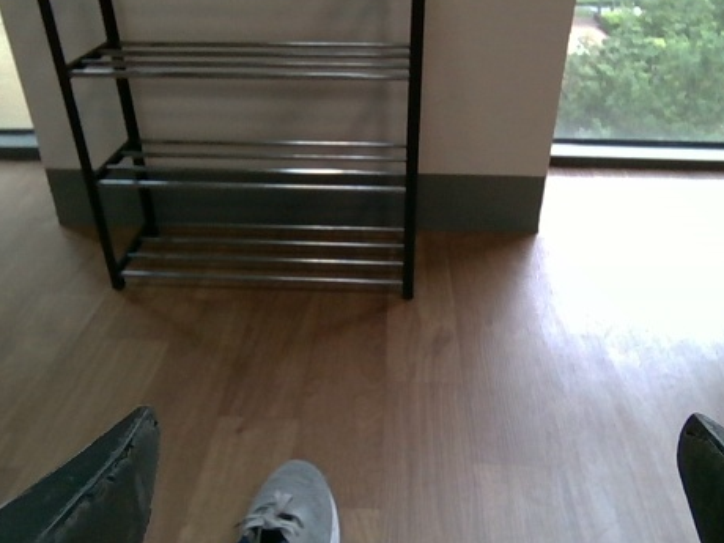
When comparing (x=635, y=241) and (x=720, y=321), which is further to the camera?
(x=635, y=241)

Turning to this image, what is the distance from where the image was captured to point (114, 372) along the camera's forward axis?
2.831 ft

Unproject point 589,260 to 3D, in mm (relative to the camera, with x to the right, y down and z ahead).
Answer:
(404, -19, 1109)

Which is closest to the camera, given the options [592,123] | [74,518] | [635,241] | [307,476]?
[74,518]

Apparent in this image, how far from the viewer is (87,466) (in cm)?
8.1

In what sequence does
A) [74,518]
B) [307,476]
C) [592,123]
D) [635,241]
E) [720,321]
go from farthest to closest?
[592,123]
[635,241]
[720,321]
[307,476]
[74,518]

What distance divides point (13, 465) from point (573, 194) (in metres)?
1.137

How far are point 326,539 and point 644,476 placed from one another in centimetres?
37.5

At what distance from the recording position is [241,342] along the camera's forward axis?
915 mm

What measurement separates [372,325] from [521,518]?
0.376m

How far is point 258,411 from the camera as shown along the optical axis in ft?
2.607

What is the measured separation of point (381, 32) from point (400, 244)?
36.8 centimetres

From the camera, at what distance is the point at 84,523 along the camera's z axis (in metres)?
0.075

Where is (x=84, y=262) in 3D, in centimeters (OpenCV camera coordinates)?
(-49.6, -1.7, 112.2)

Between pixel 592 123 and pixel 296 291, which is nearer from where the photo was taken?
pixel 296 291

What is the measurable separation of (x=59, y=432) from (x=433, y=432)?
0.462 metres

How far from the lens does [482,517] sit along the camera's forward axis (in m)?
0.664

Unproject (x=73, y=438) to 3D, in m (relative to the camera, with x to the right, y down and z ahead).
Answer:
(-0.353, 0.204, 0.760)

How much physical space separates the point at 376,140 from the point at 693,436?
1093mm

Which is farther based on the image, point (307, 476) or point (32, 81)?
point (32, 81)

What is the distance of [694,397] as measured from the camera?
80.7 cm

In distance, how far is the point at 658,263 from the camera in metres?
1.099

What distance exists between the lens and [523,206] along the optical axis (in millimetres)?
1179
